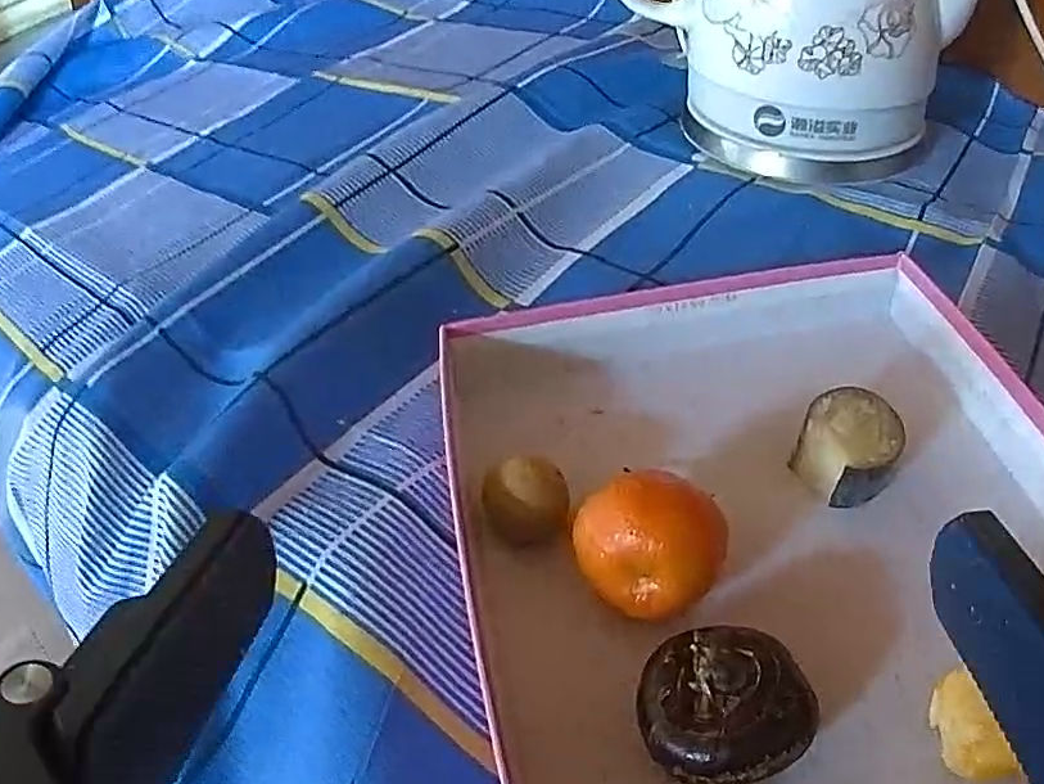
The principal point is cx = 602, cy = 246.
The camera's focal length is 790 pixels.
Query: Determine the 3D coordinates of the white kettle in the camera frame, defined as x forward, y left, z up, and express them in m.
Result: (0.378, -0.110, 0.137)
